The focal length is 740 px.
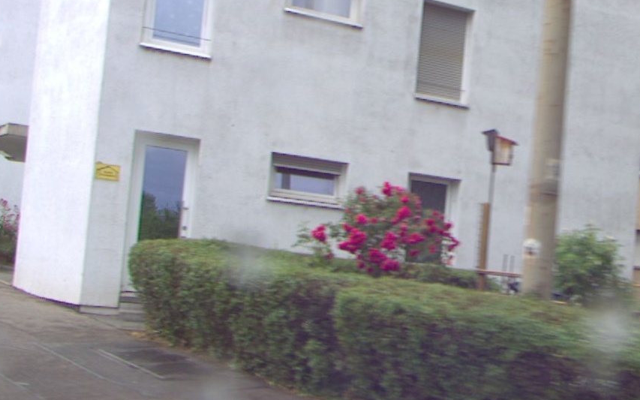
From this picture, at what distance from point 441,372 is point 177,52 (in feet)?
23.7

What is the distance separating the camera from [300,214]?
11.4m

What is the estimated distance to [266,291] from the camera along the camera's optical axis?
22.6 feet

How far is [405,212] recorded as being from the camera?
292 inches

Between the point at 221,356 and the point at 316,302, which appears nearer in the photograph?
the point at 316,302

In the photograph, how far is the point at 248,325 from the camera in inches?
283

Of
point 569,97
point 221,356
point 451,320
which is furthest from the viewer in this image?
point 221,356

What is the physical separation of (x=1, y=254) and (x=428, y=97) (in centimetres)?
1141

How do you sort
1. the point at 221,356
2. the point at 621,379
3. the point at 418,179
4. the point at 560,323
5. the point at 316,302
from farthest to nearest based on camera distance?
the point at 418,179
the point at 221,356
the point at 316,302
the point at 560,323
the point at 621,379

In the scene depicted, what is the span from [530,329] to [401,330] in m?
1.13

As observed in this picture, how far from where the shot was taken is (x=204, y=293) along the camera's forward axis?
7785 millimetres

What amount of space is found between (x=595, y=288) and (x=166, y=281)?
4.62 m

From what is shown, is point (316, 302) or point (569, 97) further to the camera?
point (316, 302)

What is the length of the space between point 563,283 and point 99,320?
646 cm

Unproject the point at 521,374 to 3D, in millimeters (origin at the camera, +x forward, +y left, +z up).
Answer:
(4860, -1363, -1148)

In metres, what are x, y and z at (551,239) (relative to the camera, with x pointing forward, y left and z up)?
(5.55, -1.79, -0.29)

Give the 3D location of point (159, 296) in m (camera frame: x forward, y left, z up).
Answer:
(8.83, 1.75, -1.06)

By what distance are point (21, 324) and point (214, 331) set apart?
2.74 m

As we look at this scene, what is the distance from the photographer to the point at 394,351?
561 cm

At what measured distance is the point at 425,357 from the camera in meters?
5.51

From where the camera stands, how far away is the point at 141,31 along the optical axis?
36.6 ft

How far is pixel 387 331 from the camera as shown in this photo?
5.62 m

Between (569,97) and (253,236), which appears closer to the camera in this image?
(569,97)
